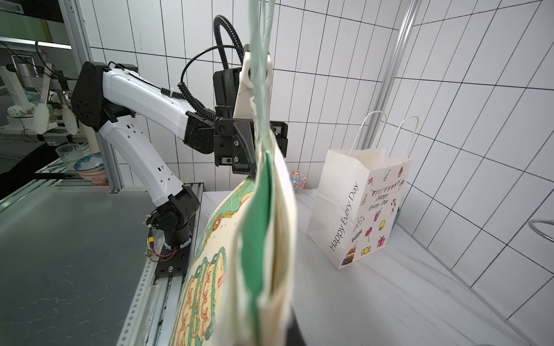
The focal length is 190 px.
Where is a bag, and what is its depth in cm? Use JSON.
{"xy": [356, 204], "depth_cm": 44.3}
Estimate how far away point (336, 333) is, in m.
0.38
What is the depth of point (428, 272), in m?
0.54
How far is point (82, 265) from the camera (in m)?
0.44
